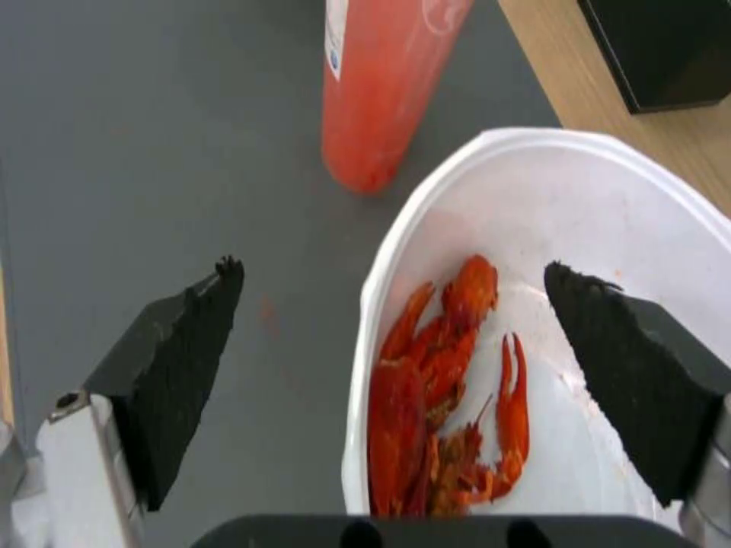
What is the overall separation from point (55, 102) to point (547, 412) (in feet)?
1.128

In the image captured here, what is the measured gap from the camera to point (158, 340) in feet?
0.259

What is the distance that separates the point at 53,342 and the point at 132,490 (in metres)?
0.169

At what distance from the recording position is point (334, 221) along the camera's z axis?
0.246m

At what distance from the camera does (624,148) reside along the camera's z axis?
189mm

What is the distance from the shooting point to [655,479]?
8.3 centimetres

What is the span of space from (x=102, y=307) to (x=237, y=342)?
0.074 meters

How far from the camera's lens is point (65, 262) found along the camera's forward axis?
203 millimetres

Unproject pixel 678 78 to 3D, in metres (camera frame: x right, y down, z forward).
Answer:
(0.279, -0.132, 0.327)

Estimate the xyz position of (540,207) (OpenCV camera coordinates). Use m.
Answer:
(0.099, -0.029, 0.210)

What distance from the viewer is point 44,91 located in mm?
228

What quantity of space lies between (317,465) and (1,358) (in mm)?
164

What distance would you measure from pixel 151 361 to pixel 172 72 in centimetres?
23.0

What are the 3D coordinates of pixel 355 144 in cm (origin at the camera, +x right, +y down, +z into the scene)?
(-0.6, -5.8, 21.8)

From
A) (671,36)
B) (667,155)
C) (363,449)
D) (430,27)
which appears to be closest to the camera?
(363,449)

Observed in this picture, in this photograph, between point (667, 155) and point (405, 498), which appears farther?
point (667, 155)

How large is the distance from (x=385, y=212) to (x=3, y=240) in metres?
0.220

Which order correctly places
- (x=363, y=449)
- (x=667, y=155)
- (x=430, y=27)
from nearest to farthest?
1. (x=363, y=449)
2. (x=430, y=27)
3. (x=667, y=155)

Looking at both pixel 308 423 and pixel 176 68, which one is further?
pixel 176 68

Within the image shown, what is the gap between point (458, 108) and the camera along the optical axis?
0.984ft

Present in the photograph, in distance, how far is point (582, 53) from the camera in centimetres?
36.1

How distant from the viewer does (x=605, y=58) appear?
1.200ft

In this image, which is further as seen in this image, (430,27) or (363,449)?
(430,27)
